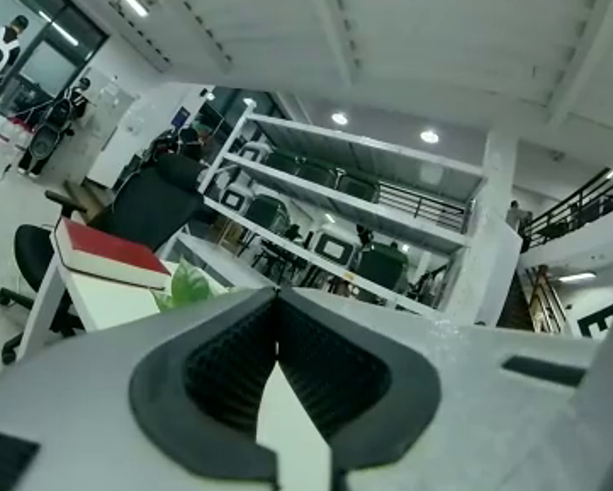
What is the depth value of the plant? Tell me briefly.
Close to 0.32 m.
